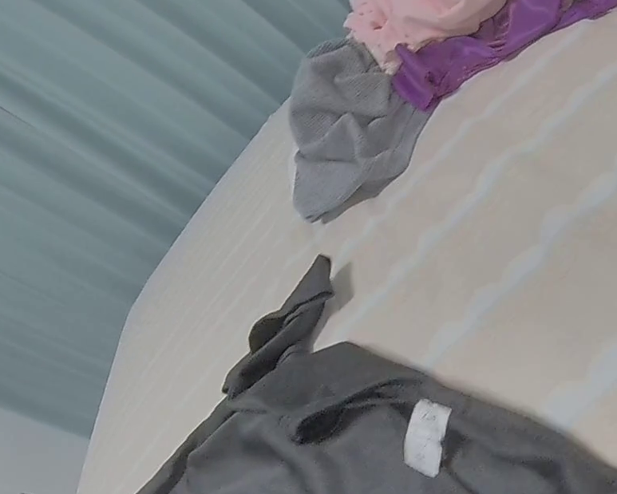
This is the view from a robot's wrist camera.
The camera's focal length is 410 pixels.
Of the point at (495, 155) and the point at (159, 401), the one in front from the camera's view is the point at (495, 155).
The camera is separated from the point at (93, 255) by 1782 mm.
Seen from the camera, the point at (433, 111) lies at a depth of 395 mm.
